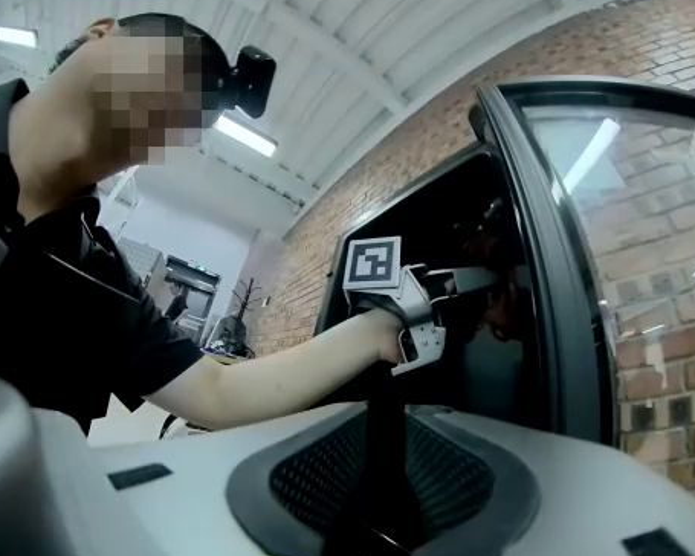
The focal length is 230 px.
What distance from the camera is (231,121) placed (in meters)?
1.71

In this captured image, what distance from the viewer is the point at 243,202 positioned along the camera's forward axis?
9.360ft

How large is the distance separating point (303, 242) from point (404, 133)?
50.37 inches

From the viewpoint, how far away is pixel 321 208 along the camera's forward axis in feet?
6.97

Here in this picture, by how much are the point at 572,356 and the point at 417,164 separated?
119.4 centimetres

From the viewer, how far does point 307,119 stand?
78.23 inches

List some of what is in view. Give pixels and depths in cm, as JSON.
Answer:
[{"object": "door", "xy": [581, 284], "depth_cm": 6.6}]

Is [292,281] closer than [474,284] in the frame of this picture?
No

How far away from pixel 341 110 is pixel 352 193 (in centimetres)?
91.3

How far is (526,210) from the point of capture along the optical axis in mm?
99

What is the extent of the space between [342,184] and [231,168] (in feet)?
5.89

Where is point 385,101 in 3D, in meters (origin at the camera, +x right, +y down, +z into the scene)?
(0.256, -1.407, 1.577)

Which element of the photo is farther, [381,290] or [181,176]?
[181,176]

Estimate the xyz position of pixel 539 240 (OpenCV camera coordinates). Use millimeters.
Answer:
(89, -19, 85)

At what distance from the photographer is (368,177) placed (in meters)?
1.48

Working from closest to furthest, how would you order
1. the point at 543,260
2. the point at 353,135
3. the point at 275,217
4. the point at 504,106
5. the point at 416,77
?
1. the point at 543,260
2. the point at 504,106
3. the point at 416,77
4. the point at 353,135
5. the point at 275,217

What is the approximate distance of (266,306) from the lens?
241.9cm

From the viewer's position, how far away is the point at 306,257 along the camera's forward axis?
1898 mm
